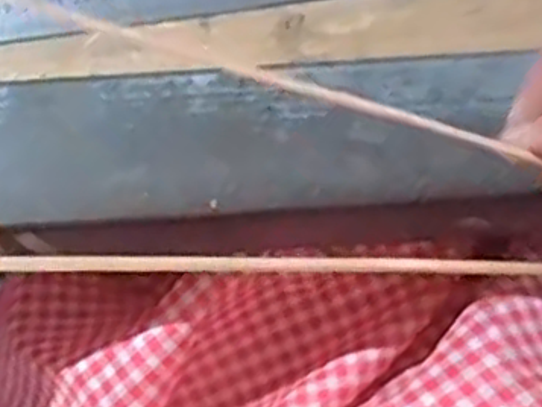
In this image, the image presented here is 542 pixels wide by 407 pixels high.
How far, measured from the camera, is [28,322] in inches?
16.48

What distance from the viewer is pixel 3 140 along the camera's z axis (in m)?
0.326

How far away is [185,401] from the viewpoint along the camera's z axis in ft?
1.391

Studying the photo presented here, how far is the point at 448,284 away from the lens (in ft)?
1.316

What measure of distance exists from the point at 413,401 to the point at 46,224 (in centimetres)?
15.0

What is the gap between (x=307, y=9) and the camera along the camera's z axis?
0.359 m

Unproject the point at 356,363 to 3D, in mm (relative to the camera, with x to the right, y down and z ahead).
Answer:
(34, 67, 396)

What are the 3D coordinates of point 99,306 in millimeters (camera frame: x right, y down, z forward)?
(-80, 48, 429)

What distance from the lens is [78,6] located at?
0.349 m

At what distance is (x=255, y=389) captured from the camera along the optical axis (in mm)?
423

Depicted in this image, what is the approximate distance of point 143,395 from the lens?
0.369m

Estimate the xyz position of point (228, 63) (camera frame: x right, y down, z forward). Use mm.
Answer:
(-17, -52, 350)

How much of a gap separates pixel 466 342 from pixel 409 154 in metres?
0.080

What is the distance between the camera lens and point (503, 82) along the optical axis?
35.0 cm
